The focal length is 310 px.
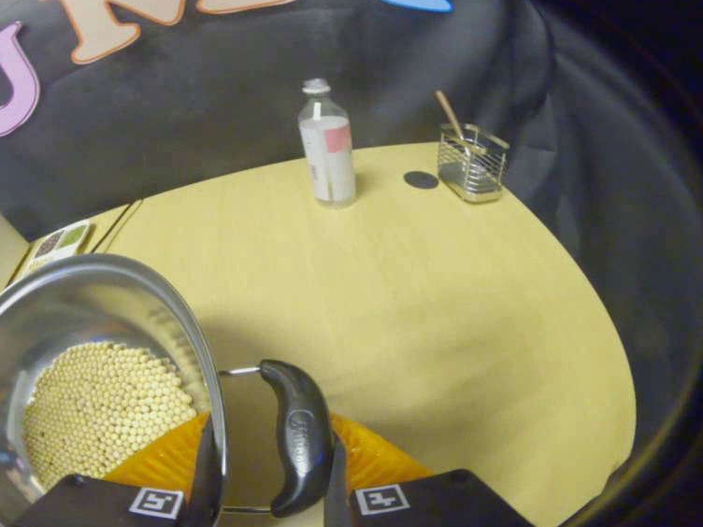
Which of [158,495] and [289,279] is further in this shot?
[289,279]

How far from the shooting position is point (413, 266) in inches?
12.40

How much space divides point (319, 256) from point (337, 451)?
0.258 metres

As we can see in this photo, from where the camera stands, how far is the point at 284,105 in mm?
415

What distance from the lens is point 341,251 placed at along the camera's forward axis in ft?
1.101

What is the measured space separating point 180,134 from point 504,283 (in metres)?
0.523

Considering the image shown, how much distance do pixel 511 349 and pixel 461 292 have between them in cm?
8.3

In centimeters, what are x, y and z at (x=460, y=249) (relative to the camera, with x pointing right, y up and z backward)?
(12.8, 1.9, -33.1)

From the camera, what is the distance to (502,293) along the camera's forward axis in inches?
11.20

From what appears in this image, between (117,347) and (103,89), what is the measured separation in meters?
0.459

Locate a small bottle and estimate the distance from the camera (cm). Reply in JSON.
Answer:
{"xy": [326, 145], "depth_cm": 32.2}

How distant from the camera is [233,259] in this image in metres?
0.331

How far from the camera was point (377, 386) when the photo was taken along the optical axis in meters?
0.224

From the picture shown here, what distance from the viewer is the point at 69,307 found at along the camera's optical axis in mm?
144

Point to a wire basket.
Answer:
(473, 162)

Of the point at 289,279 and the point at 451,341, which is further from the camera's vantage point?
the point at 289,279

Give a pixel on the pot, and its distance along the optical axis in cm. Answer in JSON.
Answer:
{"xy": [56, 317], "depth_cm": 14.2}

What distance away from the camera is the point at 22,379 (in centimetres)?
11.7

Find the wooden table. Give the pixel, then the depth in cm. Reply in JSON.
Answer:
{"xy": [412, 298], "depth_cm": 28.6}

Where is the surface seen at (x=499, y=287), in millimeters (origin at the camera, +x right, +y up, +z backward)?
(161, -24, -291)

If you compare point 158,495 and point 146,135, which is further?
point 146,135
